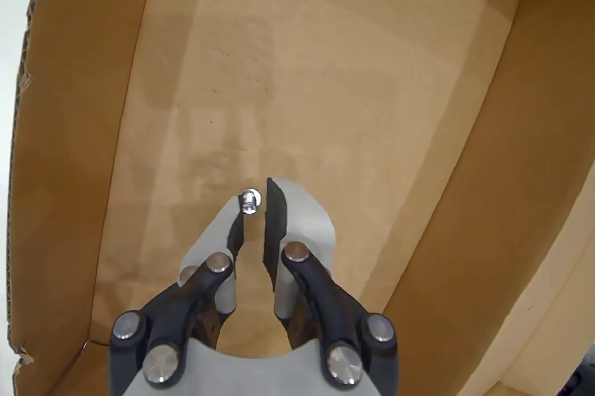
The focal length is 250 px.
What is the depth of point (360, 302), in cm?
17.8
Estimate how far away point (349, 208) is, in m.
0.16
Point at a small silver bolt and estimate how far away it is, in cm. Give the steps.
Location: (249, 201)
Endpoints: (248, 188), (253, 214)
Size in the image = sqrt((253 - 248)^2 + (214 - 188)^2) = 26 px
True size: about 1.5 cm
Distance = focal length * true size / size in the image = 250 * 1.5 / 26 = 14.4 cm
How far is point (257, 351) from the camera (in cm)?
17.6
